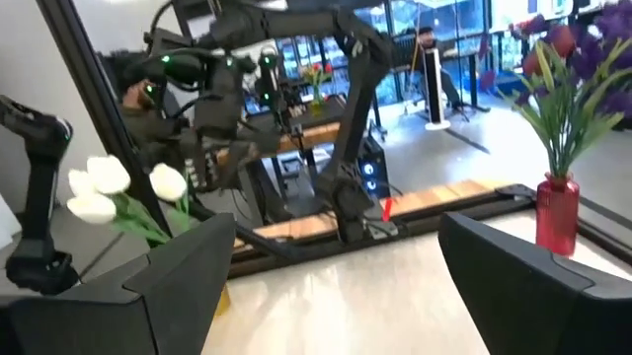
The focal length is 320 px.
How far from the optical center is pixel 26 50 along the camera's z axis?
305.2cm

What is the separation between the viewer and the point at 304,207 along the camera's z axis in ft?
8.26

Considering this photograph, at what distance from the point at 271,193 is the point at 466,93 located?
3.47 meters

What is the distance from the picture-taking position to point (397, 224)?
0.66 m

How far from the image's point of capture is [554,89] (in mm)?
415

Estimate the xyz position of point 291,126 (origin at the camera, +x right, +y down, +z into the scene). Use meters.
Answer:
(-0.120, -0.264, 1.735)

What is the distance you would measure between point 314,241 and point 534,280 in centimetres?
64.0

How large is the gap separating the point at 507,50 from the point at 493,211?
431.7cm

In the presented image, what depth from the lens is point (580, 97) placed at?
401 mm

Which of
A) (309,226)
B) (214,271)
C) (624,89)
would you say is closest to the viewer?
(214,271)

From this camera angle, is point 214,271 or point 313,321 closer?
point 214,271

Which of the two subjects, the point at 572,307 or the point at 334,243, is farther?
the point at 334,243

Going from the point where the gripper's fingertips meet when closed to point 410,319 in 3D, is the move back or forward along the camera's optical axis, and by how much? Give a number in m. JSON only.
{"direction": "forward", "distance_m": 0.351}

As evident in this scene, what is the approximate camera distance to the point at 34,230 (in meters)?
0.57

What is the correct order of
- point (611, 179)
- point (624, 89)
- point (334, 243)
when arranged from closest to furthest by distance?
point (624, 89) < point (334, 243) < point (611, 179)

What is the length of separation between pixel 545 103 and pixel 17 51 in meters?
4.27

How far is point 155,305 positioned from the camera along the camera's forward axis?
6.0cm

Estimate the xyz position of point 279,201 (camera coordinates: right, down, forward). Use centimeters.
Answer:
(-20.8, 16.0, 195.9)

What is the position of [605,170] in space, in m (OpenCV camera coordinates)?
(2.078, -0.037, 2.251)

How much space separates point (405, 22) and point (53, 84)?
3.92 metres

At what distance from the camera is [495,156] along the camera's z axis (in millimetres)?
2865

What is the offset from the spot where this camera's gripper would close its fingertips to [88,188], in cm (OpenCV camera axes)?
(-27.3, -0.3, 25.9)

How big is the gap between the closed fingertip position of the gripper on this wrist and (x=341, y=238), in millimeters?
564

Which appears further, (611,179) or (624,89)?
(611,179)

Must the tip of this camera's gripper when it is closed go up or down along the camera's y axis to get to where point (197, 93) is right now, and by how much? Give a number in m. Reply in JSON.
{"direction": "up", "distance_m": 0.140}

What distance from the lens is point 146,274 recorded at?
0.06 metres
